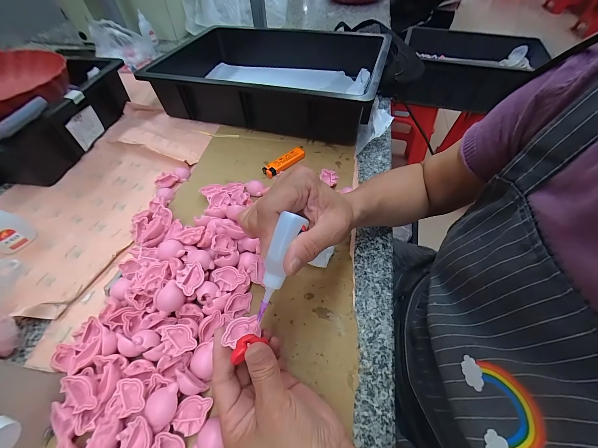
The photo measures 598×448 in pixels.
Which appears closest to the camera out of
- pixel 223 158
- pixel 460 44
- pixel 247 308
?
pixel 247 308

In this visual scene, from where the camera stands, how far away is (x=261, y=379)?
19.5cm

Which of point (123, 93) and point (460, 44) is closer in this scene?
point (123, 93)

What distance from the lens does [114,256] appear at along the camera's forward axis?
0.343 meters

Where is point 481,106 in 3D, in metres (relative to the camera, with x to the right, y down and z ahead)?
(0.783, -0.502, 1.106)

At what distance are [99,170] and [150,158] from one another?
0.289 ft

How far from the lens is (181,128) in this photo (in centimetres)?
52.0

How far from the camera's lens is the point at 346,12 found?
3.744ft

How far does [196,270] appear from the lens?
0.946 ft

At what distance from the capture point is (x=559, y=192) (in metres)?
0.182

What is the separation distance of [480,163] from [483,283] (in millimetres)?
129

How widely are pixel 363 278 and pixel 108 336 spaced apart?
0.288 m

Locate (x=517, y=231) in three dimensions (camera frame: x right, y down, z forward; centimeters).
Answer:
(16.9, 0.6, 19.9)

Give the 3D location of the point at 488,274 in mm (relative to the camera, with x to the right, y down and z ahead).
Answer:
(155, 42, 211)

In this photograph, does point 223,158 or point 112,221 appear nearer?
point 112,221

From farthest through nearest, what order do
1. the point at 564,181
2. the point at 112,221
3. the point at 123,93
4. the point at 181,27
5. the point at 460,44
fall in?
1. the point at 460,44
2. the point at 181,27
3. the point at 123,93
4. the point at 112,221
5. the point at 564,181

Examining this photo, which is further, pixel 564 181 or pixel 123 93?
pixel 123 93

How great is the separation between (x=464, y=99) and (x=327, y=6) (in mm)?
727

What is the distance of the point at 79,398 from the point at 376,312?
301mm

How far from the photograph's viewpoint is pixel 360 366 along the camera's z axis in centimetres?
26.9

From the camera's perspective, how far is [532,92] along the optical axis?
0.213 metres

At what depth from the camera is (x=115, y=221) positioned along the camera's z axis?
385mm
